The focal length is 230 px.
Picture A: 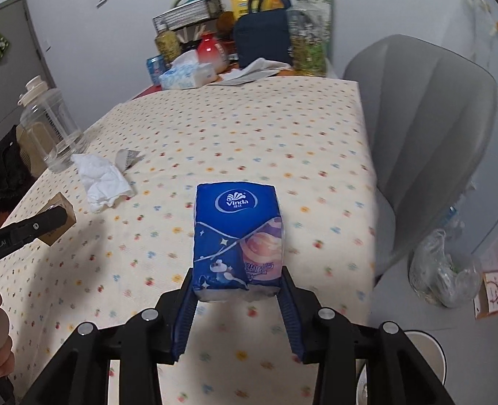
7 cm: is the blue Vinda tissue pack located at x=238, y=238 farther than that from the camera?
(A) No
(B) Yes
(B) Yes
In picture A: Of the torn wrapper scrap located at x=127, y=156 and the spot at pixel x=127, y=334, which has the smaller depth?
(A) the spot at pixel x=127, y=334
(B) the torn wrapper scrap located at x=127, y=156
(A) the spot at pixel x=127, y=334
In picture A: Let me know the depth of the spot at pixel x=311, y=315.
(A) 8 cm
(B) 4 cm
(A) 8 cm
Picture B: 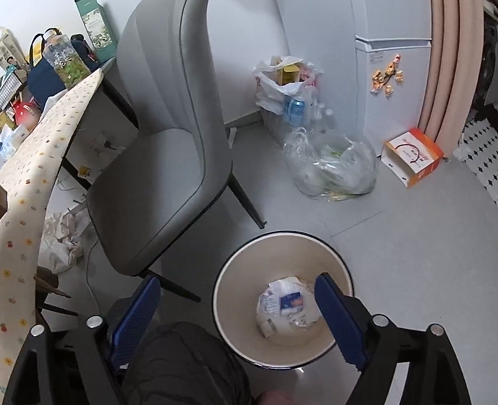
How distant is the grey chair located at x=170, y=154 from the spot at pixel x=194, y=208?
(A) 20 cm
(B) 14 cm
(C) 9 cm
(A) 20 cm
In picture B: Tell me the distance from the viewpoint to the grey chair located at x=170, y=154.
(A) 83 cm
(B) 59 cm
(B) 59 cm
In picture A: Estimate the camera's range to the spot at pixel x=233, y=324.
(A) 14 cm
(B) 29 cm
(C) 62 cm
(A) 14 cm
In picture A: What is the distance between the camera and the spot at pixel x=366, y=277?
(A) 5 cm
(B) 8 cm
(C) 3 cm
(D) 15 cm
(D) 15 cm
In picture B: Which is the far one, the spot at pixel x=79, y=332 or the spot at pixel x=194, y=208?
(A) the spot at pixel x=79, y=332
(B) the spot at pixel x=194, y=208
(B) the spot at pixel x=194, y=208
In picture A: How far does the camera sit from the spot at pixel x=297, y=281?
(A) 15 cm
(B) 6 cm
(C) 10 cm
(A) 15 cm
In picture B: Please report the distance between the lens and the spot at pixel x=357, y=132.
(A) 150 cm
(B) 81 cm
(B) 81 cm
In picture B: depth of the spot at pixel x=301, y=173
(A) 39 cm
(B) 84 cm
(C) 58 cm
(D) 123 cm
(B) 84 cm
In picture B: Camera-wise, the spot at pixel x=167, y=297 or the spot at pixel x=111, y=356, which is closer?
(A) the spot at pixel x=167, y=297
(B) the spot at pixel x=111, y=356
(B) the spot at pixel x=111, y=356
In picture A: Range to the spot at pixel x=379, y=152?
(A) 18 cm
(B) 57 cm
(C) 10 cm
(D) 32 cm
(B) 57 cm
